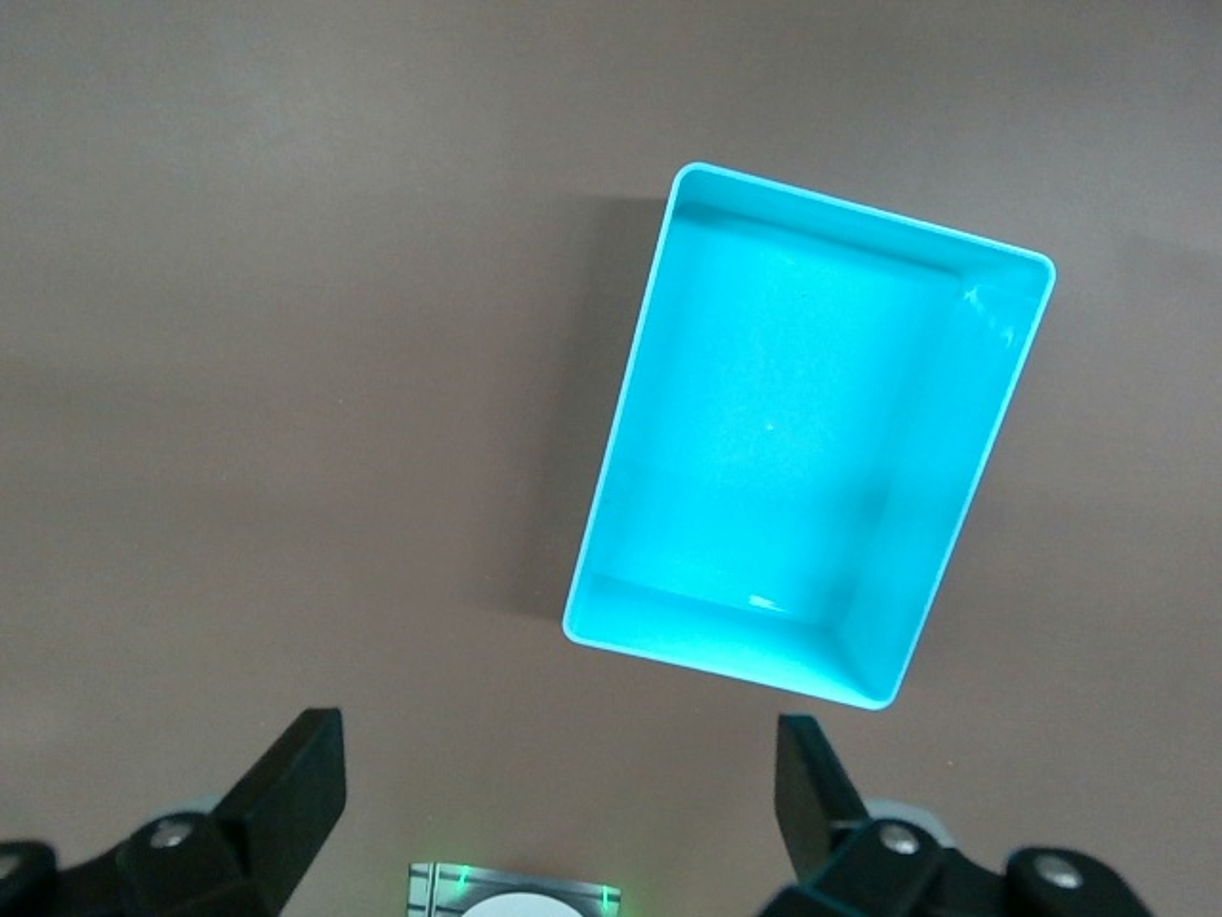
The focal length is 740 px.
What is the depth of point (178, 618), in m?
0.61
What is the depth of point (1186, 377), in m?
0.56
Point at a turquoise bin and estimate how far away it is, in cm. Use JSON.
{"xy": [829, 348], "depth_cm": 55.4}
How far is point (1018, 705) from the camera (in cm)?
62.7
